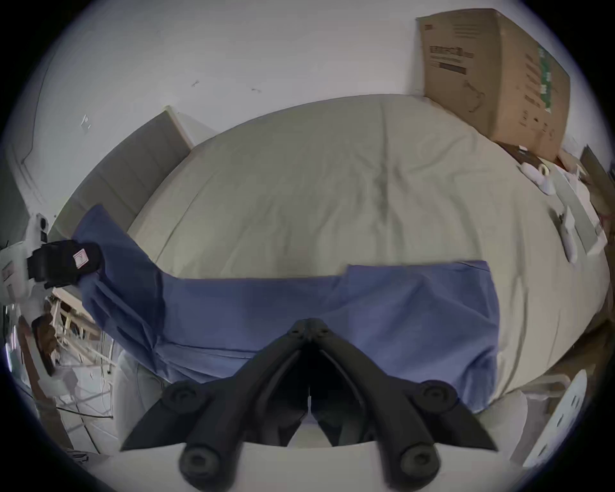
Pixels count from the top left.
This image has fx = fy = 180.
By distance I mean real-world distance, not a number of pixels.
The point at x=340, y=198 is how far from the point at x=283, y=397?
In the real scene, the point at x=283, y=397 and the point at x=340, y=198 are separated by 276 millimetres, point to point.

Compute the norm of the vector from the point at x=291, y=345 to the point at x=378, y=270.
The 3D distance between the point at x=291, y=345 and the point at x=378, y=270 comes to 145 millimetres.

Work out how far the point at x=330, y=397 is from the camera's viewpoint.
The point at x=330, y=397 lies at roughly 67 millimetres from the camera.

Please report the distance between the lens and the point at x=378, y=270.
The point at x=378, y=270 sits 192 millimetres from the camera.

